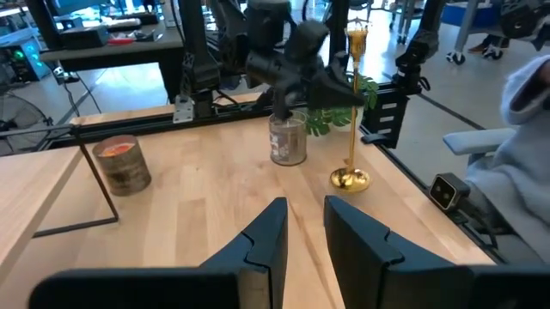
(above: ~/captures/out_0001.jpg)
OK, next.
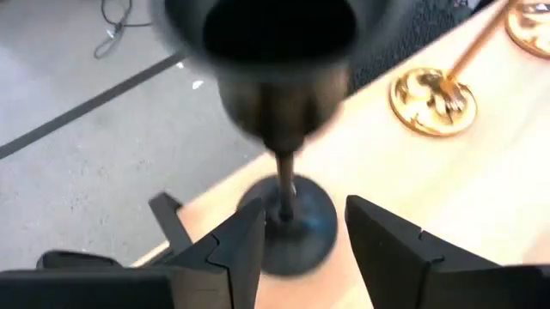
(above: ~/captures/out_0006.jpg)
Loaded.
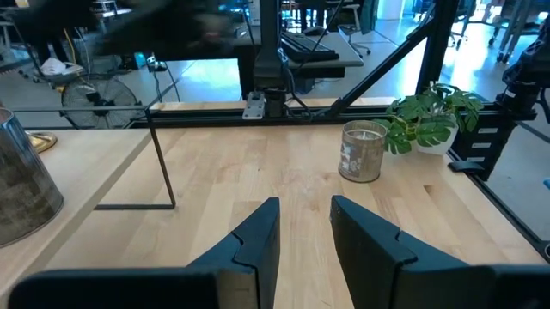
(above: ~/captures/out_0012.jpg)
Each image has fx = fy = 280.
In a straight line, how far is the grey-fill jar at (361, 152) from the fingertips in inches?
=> 15.2 inches
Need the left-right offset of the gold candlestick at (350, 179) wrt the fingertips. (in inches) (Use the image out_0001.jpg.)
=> 4.7 inches to the right
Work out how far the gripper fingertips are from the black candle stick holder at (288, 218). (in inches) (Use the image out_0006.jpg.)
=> 2.4 inches
